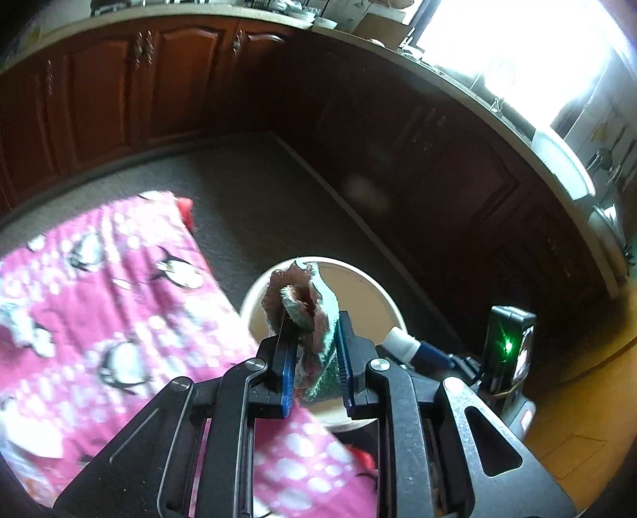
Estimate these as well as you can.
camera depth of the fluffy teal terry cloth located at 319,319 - 94 mm
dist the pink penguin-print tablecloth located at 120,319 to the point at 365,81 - 1093 mm
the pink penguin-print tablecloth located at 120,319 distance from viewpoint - 167 mm
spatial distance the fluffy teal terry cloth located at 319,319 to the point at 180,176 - 1185 mm
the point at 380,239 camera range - 1102 mm
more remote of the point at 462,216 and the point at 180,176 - the point at 180,176
